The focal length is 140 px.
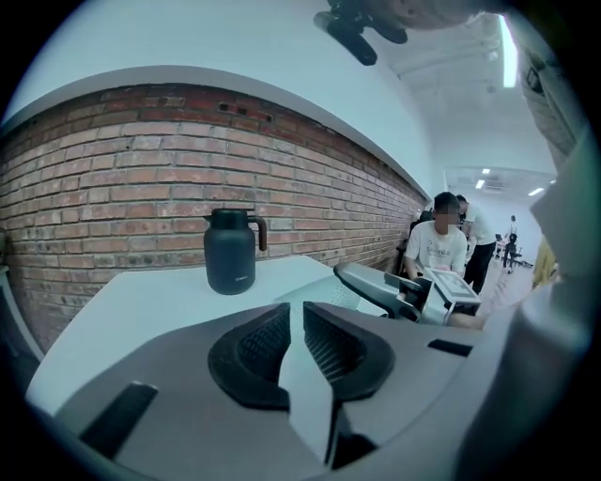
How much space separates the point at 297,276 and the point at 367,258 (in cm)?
82.3

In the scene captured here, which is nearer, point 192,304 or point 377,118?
point 192,304

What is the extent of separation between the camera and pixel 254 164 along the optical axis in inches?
19.99

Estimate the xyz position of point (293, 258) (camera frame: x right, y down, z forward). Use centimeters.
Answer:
(-2.5, 9.9, 64.4)

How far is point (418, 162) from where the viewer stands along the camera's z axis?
121.7 cm

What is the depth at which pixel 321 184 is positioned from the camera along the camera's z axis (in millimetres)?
701

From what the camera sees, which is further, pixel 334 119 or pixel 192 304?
pixel 334 119

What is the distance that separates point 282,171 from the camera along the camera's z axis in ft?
1.889

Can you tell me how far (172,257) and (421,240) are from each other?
4.811ft

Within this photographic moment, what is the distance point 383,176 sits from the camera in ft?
3.394

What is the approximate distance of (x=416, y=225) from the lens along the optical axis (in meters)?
0.943

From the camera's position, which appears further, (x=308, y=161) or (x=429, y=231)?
(x=429, y=231)

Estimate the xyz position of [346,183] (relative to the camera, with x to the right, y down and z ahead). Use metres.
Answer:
(0.283, -0.323, 0.798)

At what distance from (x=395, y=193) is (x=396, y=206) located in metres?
0.138

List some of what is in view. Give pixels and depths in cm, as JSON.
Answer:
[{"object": "dark jug", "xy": [231, 252], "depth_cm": 31.0}]

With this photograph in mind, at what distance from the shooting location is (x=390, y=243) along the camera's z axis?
130.0 cm

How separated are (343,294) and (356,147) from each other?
0.968 metres

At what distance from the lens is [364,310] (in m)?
0.302
